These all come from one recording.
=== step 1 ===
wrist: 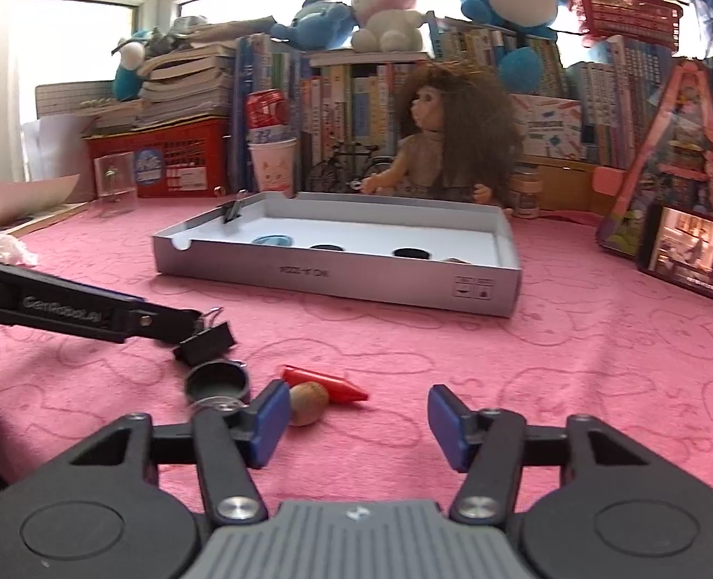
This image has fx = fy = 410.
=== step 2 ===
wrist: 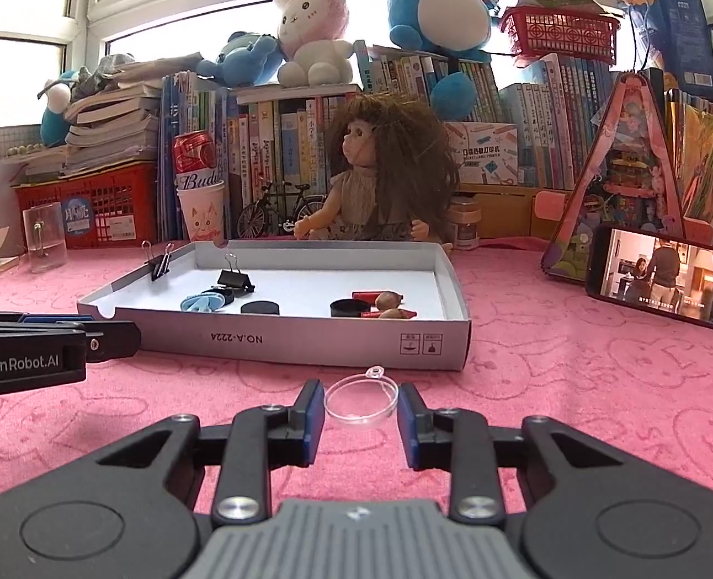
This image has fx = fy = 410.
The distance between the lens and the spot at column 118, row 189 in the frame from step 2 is sixty-three centimetres.
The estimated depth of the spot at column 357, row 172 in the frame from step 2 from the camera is fifty-five centimetres.
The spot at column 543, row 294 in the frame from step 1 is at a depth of thirty-one centimetres.
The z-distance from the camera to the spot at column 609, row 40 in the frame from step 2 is fifty-two centimetres.
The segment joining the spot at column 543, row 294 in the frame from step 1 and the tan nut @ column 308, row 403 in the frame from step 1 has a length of twenty-three centimetres.
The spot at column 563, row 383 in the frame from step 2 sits twenty-four centimetres from the camera.
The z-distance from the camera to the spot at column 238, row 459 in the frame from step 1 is seven centimetres.
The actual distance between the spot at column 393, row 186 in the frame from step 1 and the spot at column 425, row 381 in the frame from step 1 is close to forty-two centimetres.
